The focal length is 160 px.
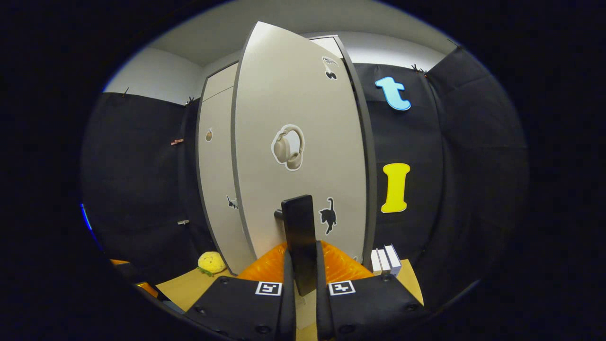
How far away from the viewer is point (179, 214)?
1.986 ft

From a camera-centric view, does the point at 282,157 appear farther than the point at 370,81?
No

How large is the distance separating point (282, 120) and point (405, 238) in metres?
0.707

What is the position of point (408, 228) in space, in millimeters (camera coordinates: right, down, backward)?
(448, 263, -500)

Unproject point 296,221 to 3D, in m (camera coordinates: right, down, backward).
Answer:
(-0.006, 0.040, -0.107)

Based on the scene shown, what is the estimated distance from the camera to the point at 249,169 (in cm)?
12.4

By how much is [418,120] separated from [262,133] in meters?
0.662

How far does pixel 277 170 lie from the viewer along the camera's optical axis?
0.426 feet

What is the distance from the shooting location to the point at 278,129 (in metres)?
0.128

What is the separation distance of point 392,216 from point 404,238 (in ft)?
0.557

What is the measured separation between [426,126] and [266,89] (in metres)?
0.680

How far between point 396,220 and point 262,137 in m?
0.606

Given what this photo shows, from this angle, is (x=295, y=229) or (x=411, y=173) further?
(x=411, y=173)

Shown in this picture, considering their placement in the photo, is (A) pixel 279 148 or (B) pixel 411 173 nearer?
(A) pixel 279 148

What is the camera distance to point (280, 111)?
0.418 feet

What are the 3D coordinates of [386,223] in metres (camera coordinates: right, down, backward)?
(0.319, 0.215, -0.496)

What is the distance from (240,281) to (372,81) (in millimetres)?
720

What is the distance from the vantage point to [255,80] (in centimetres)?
11.9

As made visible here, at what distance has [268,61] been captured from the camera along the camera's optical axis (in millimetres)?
122

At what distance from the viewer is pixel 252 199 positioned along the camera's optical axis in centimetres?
12.7

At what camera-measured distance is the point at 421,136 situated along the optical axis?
473 millimetres
